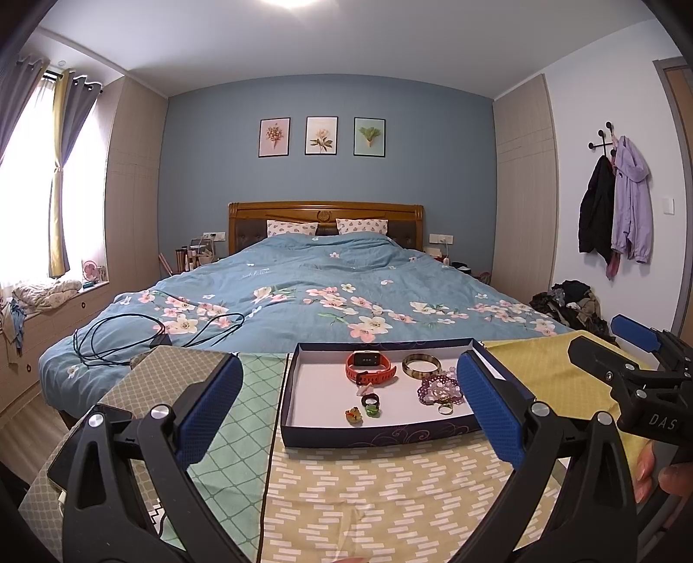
**Say the depth of the blue floral duvet at pixel column 303, row 295. I need it in meters.**
0.85 meters

**Estimate how far from the lens the white floor at pixel column 321, row 381 is. I need it in meters.**
0.35 meters

**Give me the range from the camera to the surface at column 444, row 251. I need it in meters.**
2.56 meters

**Depth of the cloth at pixel column 368, row 490 from the viewer? I need it in meters.**
0.18 meters

**what's the real distance the surface at column 272, row 345 to the blue floral duvet at pixel column 303, row 295
I need it in meters.**
0.31 meters

